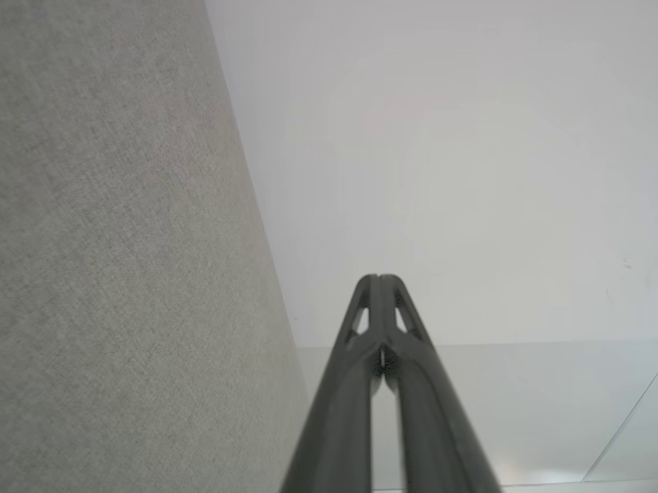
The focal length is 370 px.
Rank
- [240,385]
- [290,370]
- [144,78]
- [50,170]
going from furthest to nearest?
[290,370] → [240,385] → [144,78] → [50,170]

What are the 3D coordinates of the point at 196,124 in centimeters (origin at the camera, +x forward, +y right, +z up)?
(26.6, -9.3, 8.7)

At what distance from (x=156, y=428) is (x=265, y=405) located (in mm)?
167

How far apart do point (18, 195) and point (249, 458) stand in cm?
28.3

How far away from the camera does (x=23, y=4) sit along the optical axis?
143 millimetres

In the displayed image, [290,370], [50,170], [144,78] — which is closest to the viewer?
[50,170]

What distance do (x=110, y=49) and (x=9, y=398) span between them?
16.0 centimetres

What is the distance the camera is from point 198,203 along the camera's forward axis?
263mm

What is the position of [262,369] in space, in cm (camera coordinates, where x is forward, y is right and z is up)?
(37.0, -6.5, -12.0)

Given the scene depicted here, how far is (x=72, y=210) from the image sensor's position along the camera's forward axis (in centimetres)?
16.7

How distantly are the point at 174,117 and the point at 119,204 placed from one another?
7.7 cm

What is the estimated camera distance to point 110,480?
0.613ft

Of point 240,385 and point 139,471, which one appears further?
point 240,385

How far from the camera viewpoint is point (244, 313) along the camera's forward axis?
328mm

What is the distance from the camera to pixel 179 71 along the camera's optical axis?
9.72 inches

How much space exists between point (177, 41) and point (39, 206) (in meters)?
0.153

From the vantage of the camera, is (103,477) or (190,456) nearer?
(103,477)

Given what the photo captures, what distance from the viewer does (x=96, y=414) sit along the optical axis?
180 mm

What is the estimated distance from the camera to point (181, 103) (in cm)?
24.7

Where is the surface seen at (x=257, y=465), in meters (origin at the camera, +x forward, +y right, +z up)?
(0.347, -0.065, -0.200)

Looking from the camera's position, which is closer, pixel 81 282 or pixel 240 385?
pixel 81 282

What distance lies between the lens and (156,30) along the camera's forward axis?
0.738ft

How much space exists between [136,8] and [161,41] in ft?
0.076
